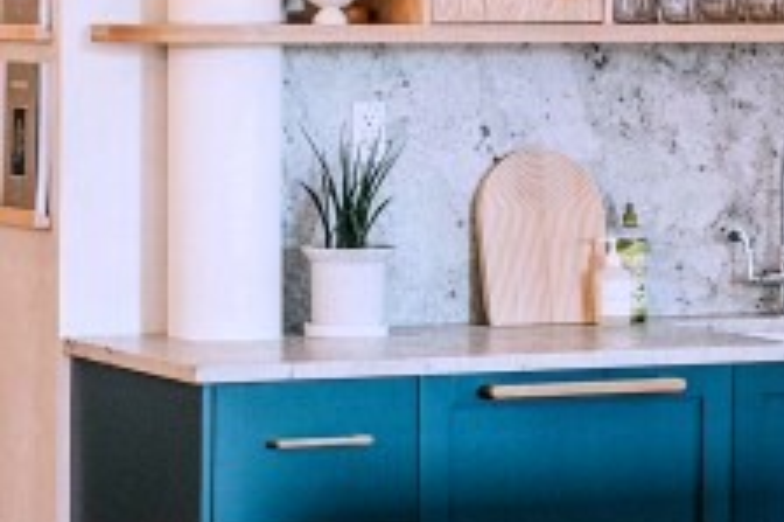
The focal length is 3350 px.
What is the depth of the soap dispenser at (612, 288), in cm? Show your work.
Endpoints: (612, 241), (612, 325)
Physical size ≈ 15.3 cm
Size in pixels = 325 - 241 = 84 px
Depth = focal length × physical size / size in pixels = 3350 × 15.3 / 84 = 610.2 cm
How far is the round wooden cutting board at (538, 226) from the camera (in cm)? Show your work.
Endpoints: (538, 148), (538, 326)
Physical size ≈ 32.7 cm
Size in pixels = 326 - 148 = 178 px
Depth = focal length × physical size / size in pixels = 3350 × 32.7 / 178 = 615.4 cm
